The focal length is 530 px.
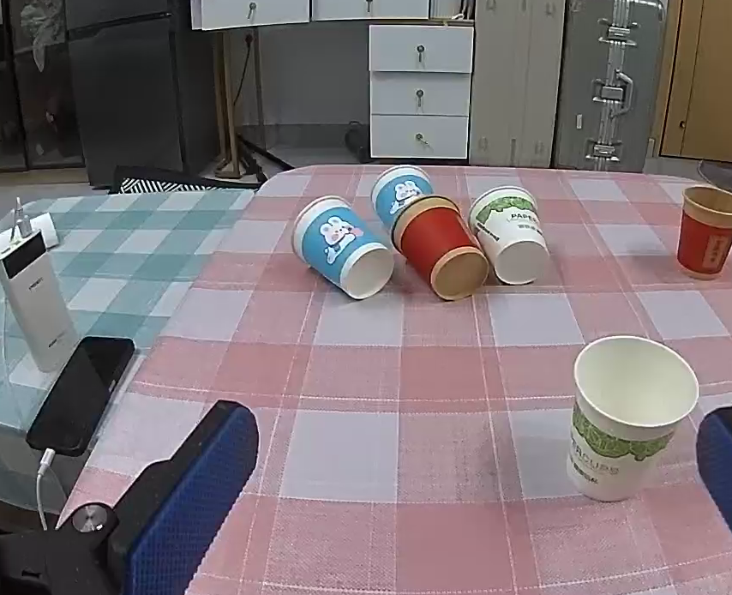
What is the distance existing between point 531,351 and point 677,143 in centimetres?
237.6

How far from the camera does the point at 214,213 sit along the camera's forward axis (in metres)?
0.90

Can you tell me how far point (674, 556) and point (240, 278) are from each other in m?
0.46

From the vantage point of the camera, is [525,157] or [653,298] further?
[525,157]

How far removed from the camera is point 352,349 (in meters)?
0.44

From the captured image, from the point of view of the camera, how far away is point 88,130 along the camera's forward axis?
6.393 feet

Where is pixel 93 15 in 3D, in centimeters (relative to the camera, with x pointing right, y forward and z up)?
(-114.2, 167.1, 104.8)

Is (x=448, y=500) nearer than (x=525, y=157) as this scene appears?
Yes

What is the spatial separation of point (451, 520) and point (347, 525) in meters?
0.06

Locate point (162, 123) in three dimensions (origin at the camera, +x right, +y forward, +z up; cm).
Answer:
(-83.4, 190.8, 65.5)

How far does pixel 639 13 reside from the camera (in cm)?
143.8

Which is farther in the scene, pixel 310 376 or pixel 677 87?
pixel 677 87

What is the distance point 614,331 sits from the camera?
435 millimetres

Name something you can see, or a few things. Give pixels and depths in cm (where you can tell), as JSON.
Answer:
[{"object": "black phone", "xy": [83, 382], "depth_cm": 53.3}, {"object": "green band", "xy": [624, 444]}, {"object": "red cup", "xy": [711, 232], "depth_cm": 45.5}, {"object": "power bank", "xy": [33, 297], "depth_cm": 53.1}, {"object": "pink checked table", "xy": [405, 488], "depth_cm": 32.2}]

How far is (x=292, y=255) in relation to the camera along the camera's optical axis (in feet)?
1.91

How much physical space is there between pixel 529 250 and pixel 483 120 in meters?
1.45

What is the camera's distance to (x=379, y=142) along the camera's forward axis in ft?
6.21

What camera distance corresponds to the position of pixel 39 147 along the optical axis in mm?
2145
